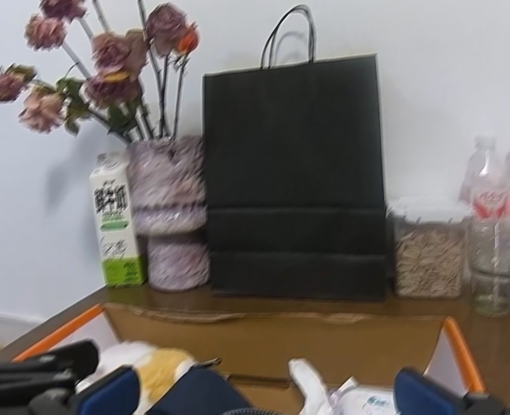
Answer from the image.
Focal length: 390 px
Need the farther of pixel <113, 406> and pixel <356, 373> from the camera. pixel <356, 373>
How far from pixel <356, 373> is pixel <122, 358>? 20.0 centimeters
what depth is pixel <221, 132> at 55.2 centimeters
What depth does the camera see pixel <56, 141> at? 78.9 centimeters
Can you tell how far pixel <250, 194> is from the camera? 55.0 centimeters
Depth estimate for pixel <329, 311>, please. 49.1 centimeters
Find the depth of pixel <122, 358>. 29.6 centimeters
